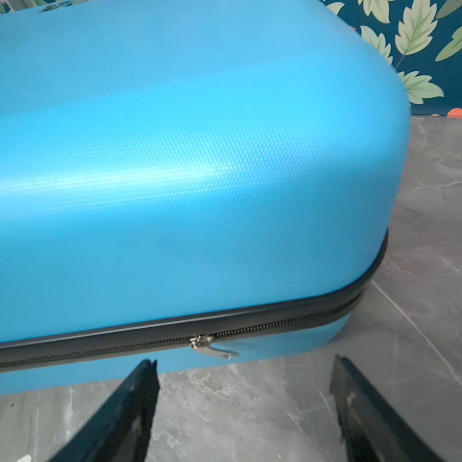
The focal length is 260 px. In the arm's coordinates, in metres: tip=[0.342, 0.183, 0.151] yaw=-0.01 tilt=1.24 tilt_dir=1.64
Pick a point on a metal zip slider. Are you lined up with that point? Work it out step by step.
Metal zip slider: at (201, 342)
Spot straight below the gripper: (282, 431)
Gap right in the picture ~ -0.031 m
Gap up in the picture ~ 0.027 m
Picture right, in the arm's axes = (cos(yaw), sin(yaw)) = (cos(-0.01), sin(-0.01)) = (1.000, -0.010)
Picture up, in the arm's axes = (-sin(yaw), cos(yaw)) = (0.010, 1.000)
Move = gap right * picture right + gap up * picture up = -0.031 * (1.000, -0.010) + 0.027 * (0.010, 1.000) = (-0.031, 0.027) m
Target = tip + move = (0.342, 0.183) + (-0.031, 0.027) = (0.311, 0.210) m
Distance to move = sqrt((-0.031)**2 + 0.027**2) = 0.041 m
Lined up (within 0.02 m)? 0.041 >= 0.02, so no
